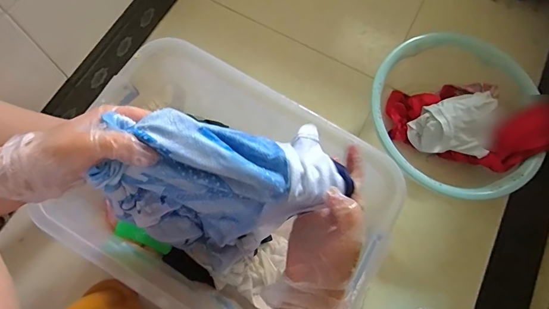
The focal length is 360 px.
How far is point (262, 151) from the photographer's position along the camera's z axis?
0.325 m

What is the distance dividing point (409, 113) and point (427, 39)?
0.169 meters

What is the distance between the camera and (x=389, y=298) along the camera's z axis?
0.786m

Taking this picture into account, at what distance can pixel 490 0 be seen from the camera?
1.021 meters

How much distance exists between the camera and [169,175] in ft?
1.061

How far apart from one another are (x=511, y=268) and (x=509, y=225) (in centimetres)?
10.2

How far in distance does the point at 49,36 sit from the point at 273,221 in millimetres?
512

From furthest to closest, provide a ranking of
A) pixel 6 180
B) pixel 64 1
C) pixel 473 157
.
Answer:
pixel 473 157, pixel 64 1, pixel 6 180

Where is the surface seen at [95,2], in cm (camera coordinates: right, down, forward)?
(-33.9, -28.7, 68.3)

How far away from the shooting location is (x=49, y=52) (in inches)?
25.84

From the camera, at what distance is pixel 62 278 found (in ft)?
2.321

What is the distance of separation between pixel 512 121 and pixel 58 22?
0.912m

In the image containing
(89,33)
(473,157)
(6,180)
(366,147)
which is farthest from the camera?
(473,157)

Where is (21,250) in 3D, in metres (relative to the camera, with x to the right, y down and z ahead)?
(-0.521, 0.198, 0.743)

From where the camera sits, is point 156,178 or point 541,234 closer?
point 156,178

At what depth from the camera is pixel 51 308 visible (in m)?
0.688

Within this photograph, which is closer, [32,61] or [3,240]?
[32,61]

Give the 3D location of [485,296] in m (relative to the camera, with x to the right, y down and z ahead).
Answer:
(0.502, 0.338, 0.858)

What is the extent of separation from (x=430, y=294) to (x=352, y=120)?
435 millimetres

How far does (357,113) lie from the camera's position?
909 mm

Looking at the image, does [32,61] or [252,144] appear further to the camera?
[32,61]

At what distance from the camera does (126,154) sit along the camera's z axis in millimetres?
293

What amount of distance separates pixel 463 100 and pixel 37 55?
33.76 inches
